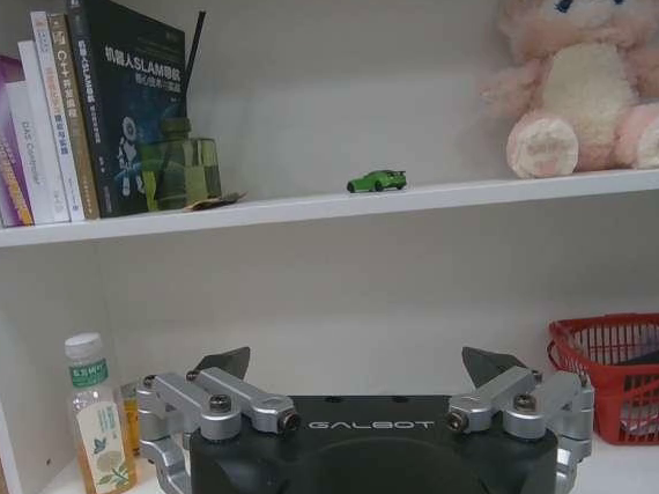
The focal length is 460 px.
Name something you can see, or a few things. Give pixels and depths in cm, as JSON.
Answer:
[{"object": "tiny green toy car", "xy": [377, 181], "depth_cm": 52.7}]

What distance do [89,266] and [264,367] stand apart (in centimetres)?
32.4

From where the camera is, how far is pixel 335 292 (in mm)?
725

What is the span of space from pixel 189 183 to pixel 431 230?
14.11 inches

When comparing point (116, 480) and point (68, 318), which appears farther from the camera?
point (68, 318)

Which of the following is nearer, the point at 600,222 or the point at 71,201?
the point at 71,201

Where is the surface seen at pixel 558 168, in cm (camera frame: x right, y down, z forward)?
(24.3, -8.3, 47.8)

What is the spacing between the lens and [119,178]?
0.547 metres

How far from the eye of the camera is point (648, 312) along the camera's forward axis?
68.6 cm

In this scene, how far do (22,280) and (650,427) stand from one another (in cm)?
81.2

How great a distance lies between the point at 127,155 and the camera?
56.3 cm

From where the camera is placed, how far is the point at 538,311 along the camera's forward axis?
70.1cm

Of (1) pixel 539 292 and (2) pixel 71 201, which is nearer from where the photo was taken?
(2) pixel 71 201

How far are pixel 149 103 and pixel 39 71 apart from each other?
0.128 meters

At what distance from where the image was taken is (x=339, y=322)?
73.3cm

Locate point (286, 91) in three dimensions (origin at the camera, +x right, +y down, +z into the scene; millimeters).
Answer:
(-65, -231, 680)

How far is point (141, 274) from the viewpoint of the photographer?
0.749 m

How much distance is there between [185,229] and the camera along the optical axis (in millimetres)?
486
